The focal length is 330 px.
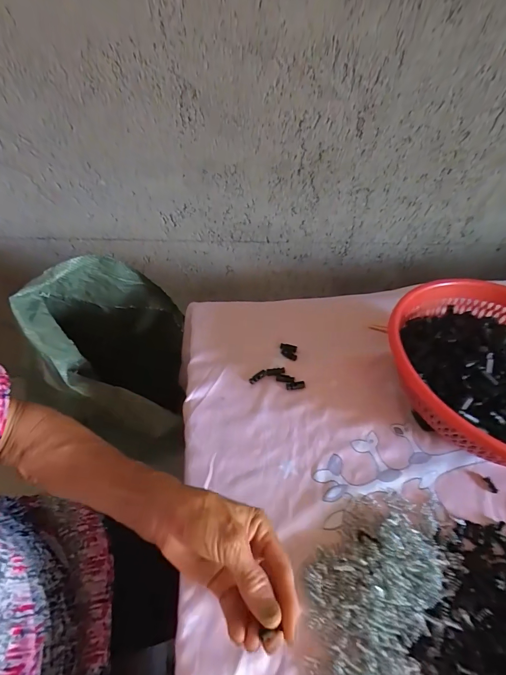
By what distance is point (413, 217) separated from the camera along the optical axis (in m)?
0.74

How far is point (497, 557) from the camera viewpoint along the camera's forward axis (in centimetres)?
31.0

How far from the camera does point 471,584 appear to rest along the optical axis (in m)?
0.29

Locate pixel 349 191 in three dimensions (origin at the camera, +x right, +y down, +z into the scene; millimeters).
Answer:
(201, -303, 688)

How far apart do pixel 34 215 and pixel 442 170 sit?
834 mm

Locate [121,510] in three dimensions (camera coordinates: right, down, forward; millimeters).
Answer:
(-117, 154, 294)

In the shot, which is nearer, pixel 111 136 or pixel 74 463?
pixel 74 463

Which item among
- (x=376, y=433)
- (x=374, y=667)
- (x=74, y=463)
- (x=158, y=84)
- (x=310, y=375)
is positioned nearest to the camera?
(x=374, y=667)

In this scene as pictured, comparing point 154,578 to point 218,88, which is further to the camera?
point 218,88

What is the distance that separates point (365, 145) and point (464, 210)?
0.29 m

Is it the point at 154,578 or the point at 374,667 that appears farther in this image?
the point at 154,578

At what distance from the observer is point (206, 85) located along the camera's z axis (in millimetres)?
537

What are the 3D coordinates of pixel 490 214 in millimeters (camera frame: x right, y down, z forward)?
(533, -277, 744)

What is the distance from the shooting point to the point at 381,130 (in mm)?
613

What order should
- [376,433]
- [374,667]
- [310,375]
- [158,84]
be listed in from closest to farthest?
[374,667] < [376,433] < [310,375] < [158,84]

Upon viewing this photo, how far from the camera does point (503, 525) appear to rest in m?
0.33

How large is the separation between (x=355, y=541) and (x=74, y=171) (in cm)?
72.3

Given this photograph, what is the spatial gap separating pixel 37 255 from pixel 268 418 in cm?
65.4

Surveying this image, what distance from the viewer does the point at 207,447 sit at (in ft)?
1.23

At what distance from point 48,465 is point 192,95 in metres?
0.57

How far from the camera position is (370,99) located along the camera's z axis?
578mm

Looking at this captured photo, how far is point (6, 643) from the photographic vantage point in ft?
0.88

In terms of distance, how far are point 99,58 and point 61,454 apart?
22.22 inches
